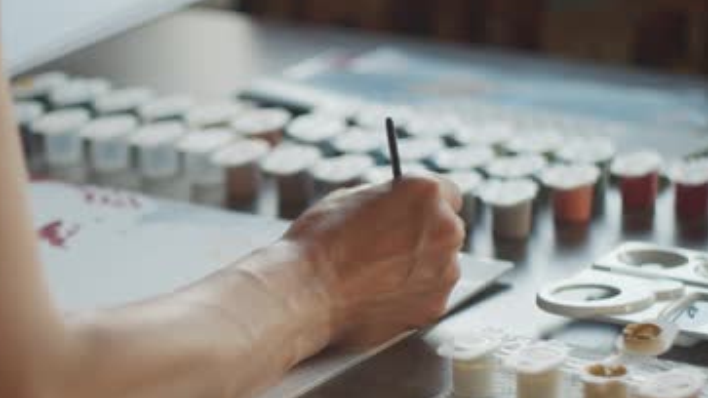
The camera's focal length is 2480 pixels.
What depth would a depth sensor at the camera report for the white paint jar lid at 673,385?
43.6 in
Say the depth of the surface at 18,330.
40.2 in
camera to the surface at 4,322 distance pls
40.0 in
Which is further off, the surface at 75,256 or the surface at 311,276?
the surface at 75,256
